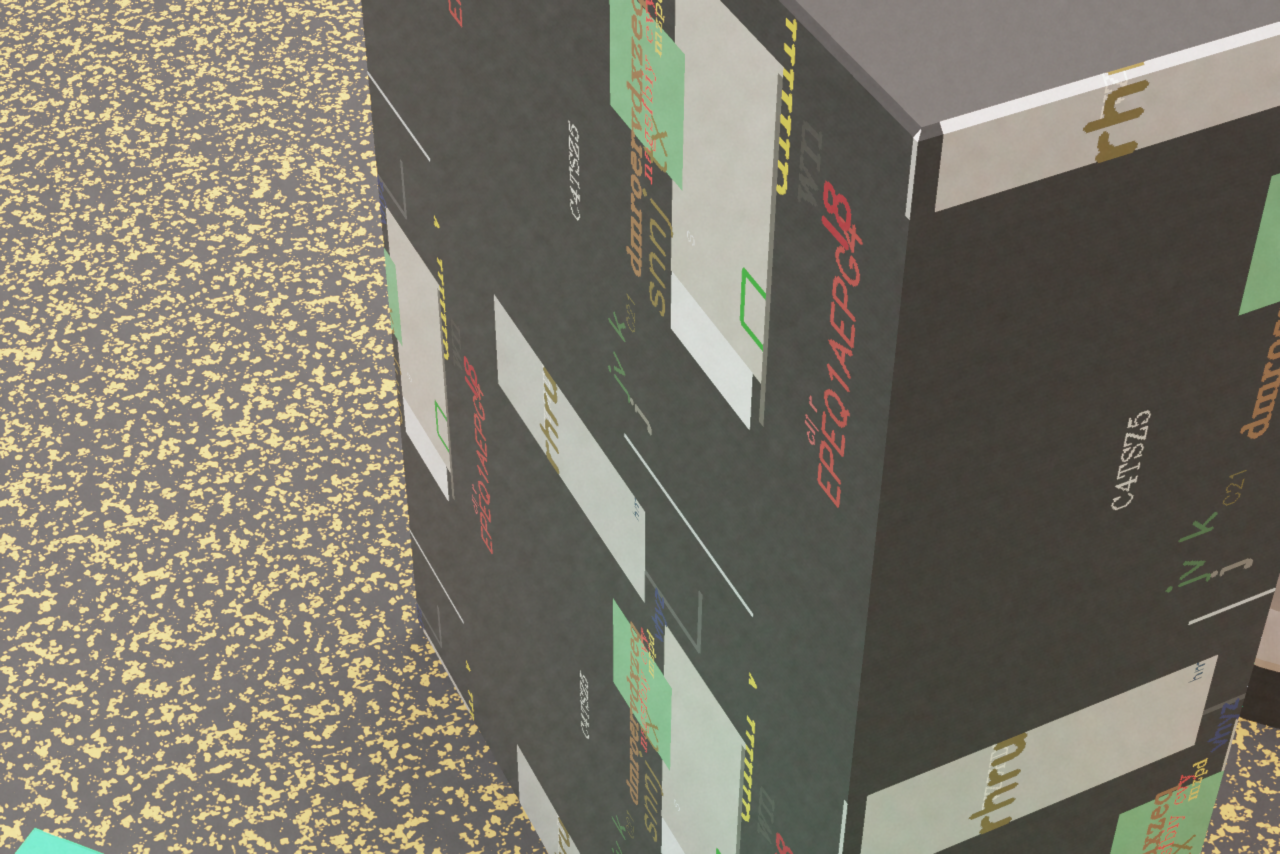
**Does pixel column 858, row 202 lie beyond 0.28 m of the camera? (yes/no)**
no

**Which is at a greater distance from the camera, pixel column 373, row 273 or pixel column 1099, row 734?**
pixel column 373, row 273

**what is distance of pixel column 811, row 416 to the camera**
0.238 m

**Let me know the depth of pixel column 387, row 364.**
0.499 m

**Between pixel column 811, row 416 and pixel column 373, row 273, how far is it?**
0.297 m

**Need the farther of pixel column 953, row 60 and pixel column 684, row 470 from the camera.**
pixel column 684, row 470

